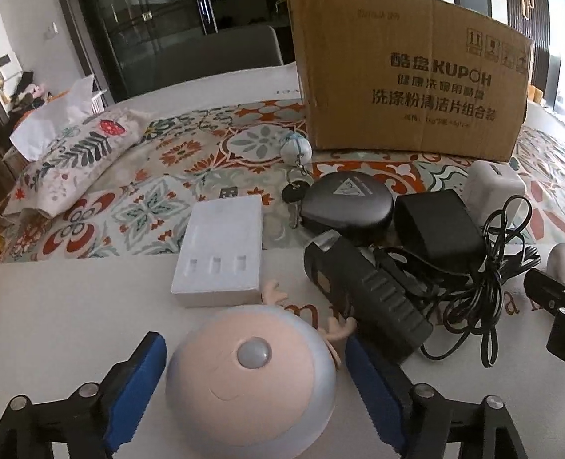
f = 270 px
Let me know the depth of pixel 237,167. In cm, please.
24.3cm
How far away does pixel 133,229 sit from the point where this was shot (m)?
0.198m
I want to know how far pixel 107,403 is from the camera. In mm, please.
54mm
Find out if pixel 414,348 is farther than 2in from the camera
yes
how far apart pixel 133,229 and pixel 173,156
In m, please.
0.115m
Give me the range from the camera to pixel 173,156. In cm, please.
28.0cm
